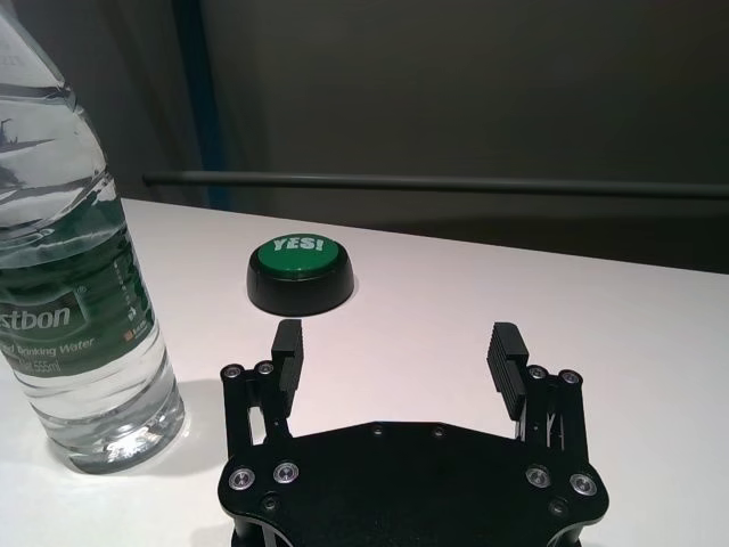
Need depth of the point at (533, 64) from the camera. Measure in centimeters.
About 77.1 centimeters.
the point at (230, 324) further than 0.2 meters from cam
Yes.
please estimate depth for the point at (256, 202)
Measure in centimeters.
About 101.6 centimeters.
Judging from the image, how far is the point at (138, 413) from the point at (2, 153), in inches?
About 5.3 inches.
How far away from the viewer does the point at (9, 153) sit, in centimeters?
About 14.9 centimeters.
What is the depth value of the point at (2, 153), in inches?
About 5.8 inches.
